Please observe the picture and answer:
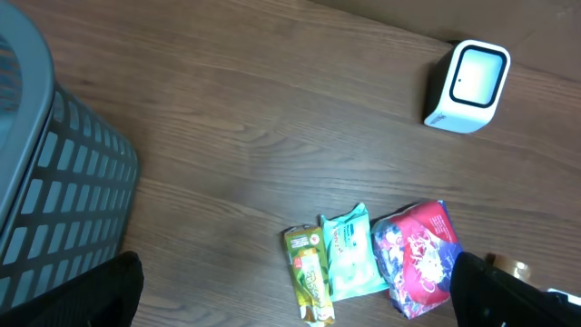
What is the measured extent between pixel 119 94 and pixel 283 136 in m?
0.274

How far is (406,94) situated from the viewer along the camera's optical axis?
1.676 ft

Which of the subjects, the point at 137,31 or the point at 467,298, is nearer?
the point at 467,298

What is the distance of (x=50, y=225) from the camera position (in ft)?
0.794

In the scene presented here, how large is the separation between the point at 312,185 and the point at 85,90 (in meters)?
0.396

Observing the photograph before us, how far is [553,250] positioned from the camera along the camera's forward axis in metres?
0.488

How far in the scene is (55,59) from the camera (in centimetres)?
47.4

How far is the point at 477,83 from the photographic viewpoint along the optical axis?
442 mm

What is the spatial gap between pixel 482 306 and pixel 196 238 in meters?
0.429

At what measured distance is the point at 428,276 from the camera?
404 mm

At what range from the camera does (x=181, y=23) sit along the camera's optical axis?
500 millimetres

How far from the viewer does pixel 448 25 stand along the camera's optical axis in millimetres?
497

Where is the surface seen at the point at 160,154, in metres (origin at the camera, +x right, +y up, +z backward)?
(-0.208, 0.016, -0.463)

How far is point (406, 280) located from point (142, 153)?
0.433 meters

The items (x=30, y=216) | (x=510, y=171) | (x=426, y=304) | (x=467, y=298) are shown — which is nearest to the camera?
(x=467, y=298)

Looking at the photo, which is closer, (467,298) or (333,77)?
(467,298)

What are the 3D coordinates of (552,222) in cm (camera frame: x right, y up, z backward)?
(44.2, -9.7, -49.6)

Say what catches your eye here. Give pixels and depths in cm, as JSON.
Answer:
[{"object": "packs", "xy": [349, 254], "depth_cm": 43.4}, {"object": "scanner", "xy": [467, 86], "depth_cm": 44.4}, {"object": "grey-blue slatted basket", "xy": [54, 182], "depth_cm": 23.6}]
